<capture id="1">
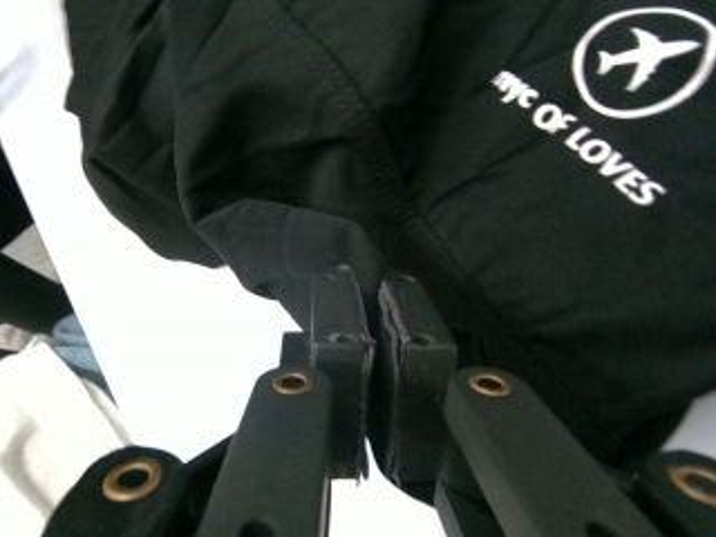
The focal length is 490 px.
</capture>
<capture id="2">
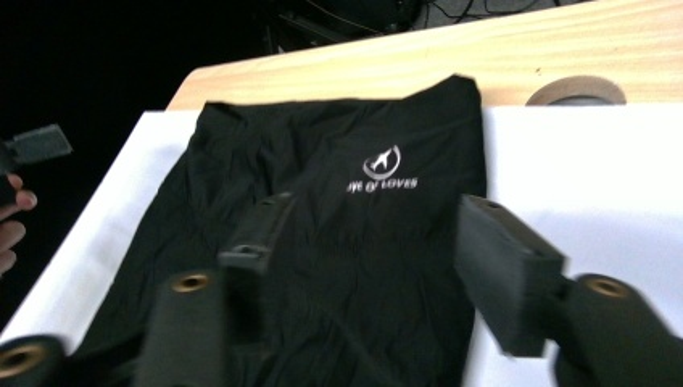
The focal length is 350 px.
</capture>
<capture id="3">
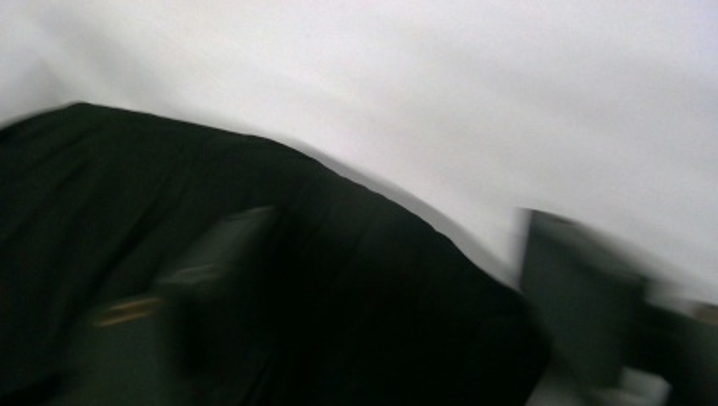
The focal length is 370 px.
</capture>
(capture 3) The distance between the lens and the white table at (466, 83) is 136 mm.
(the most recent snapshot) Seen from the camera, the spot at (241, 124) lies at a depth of 173 mm.
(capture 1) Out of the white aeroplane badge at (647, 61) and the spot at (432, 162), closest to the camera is the white aeroplane badge at (647, 61).
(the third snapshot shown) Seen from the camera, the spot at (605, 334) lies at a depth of 64 mm.
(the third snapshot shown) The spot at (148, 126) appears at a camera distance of 199 mm.
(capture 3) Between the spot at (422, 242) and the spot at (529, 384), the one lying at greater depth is the spot at (422, 242).
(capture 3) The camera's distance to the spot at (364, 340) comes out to 96 mm.
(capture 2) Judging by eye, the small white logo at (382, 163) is 213 mm from the camera.
